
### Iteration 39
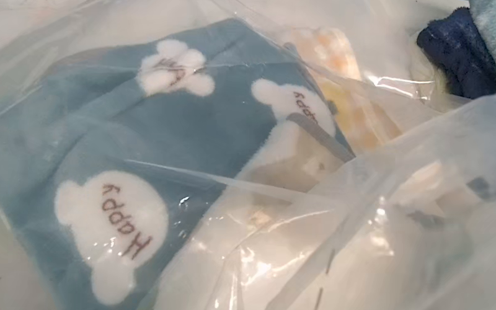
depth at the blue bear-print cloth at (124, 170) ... 0.256 metres

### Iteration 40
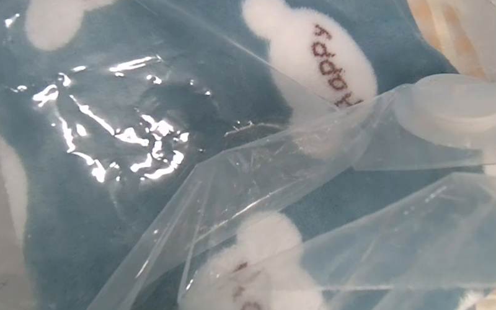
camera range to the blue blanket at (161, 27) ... 0.169 metres
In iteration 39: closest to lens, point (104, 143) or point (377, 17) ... Point (104, 143)
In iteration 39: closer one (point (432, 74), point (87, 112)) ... Point (87, 112)

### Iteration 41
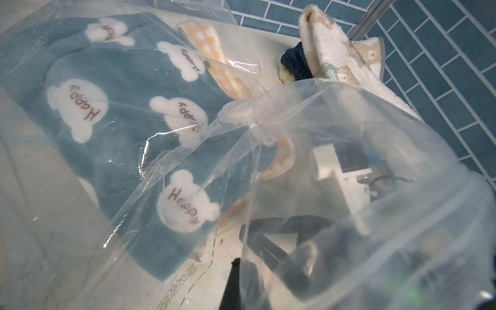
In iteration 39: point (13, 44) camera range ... 0.355 metres
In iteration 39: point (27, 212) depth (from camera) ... 0.254 metres
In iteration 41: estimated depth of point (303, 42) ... 0.310 metres
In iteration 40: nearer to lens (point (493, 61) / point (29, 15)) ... Point (29, 15)
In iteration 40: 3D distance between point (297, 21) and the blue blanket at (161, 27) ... 0.059 metres
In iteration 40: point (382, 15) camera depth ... 0.200 metres
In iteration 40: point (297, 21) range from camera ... 0.185 metres
